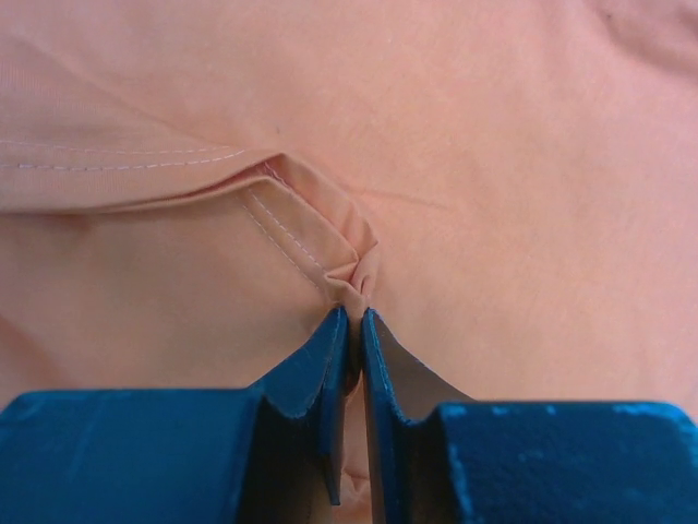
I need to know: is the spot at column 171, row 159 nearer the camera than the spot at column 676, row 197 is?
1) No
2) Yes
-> 2) Yes
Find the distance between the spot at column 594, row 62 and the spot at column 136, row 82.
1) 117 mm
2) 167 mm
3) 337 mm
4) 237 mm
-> 2) 167 mm
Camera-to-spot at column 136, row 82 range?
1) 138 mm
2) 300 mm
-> 1) 138 mm
